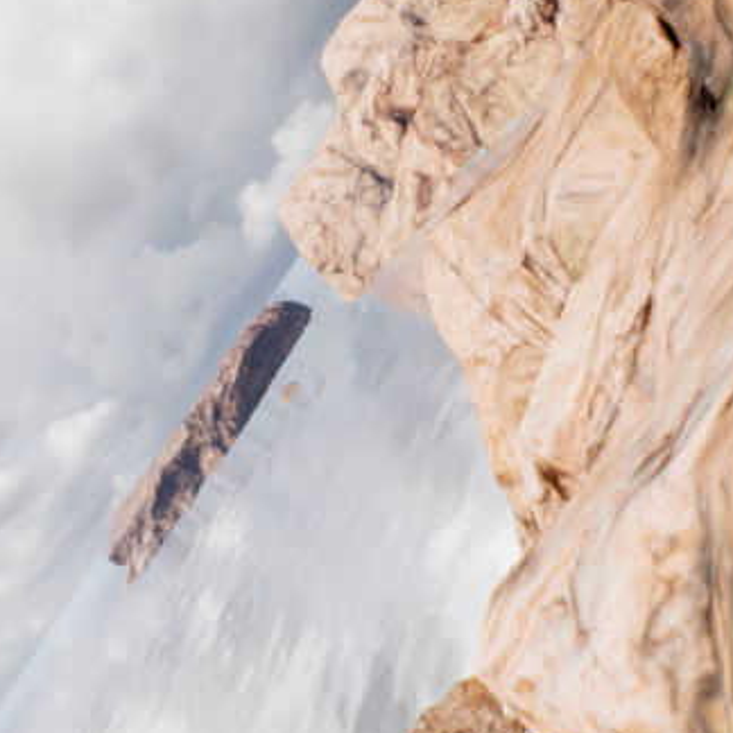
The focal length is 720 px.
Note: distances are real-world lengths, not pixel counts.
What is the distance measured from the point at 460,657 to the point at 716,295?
1741 inches

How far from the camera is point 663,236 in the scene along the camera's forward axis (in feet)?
47.5

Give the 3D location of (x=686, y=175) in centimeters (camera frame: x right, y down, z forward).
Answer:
(618, -371, 1376)

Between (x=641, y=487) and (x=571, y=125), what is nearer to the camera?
(x=641, y=487)

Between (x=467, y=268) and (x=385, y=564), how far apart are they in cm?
4218

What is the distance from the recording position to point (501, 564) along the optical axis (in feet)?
169

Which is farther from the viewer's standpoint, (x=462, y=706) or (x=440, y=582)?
(x=440, y=582)

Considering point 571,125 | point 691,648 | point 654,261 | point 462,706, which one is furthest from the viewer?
point 462,706

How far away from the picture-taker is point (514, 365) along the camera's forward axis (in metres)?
32.6

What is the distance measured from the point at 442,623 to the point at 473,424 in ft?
68.7

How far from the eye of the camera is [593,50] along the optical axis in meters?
20.4

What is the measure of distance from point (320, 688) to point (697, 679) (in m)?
64.5

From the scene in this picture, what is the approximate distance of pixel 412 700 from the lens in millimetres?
51455

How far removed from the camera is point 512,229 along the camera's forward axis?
2541 cm

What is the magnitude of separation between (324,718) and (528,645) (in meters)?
57.9

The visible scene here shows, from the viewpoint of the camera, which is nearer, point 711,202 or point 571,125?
point 711,202

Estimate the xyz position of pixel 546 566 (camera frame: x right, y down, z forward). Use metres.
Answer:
(2.52, 2.75, 10.23)

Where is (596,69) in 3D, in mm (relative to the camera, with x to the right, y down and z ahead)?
(6622, -8576, 20354)

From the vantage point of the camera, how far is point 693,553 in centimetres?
698

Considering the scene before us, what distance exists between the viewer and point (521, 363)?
3219cm

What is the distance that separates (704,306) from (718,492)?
5.20 m

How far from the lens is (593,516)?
9.38 m

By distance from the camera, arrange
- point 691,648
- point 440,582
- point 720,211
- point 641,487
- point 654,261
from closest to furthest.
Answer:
point 691,648
point 641,487
point 720,211
point 654,261
point 440,582
